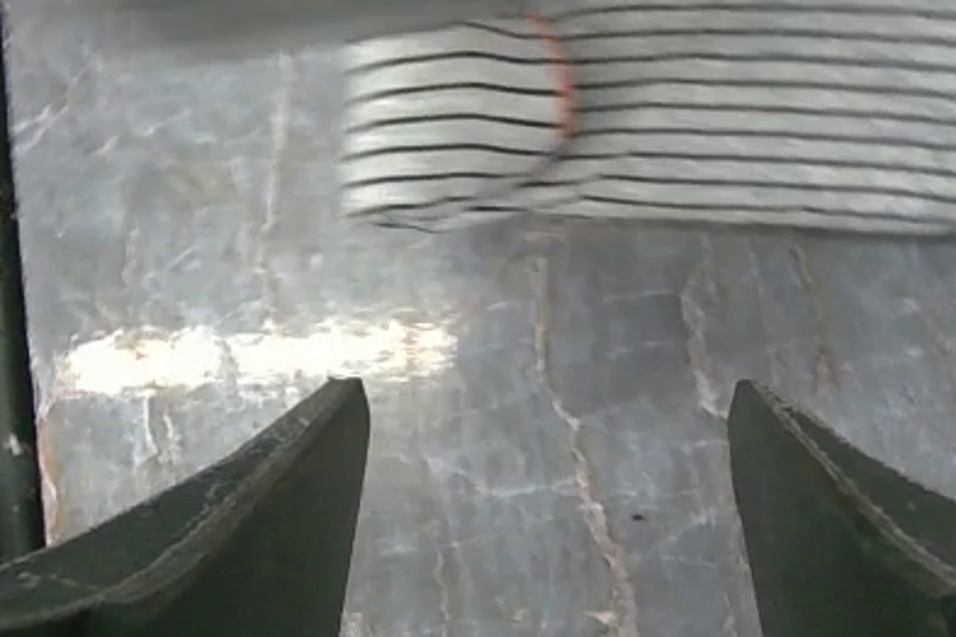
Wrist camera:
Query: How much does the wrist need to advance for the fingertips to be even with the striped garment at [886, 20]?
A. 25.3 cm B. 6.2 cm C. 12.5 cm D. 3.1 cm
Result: C
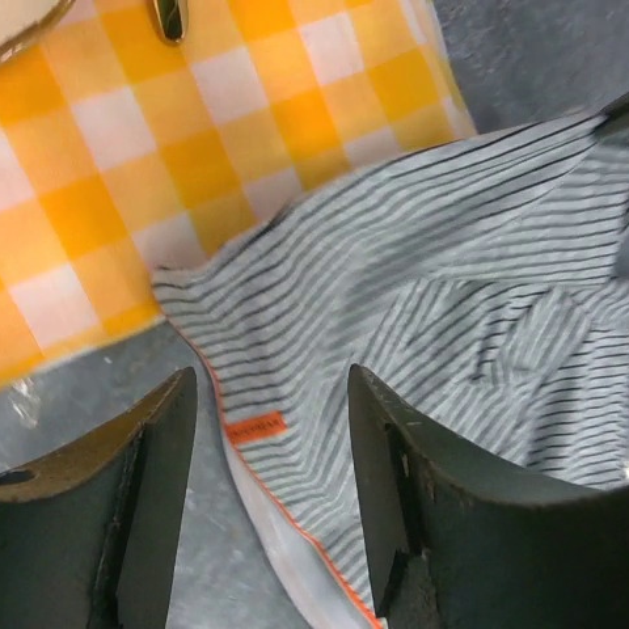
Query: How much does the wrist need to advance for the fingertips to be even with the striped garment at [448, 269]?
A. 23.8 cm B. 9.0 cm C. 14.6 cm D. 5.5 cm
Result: B
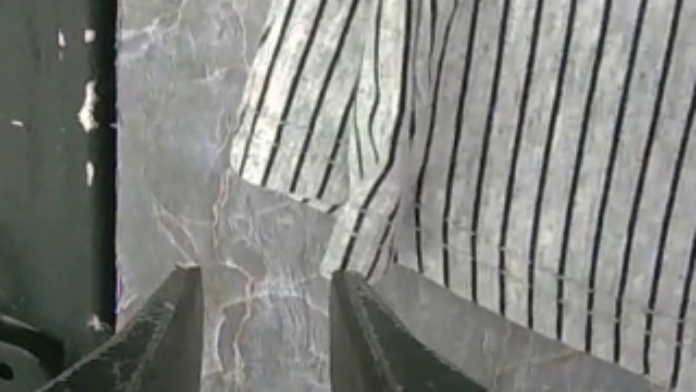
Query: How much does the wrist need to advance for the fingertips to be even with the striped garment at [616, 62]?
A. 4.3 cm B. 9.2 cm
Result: A
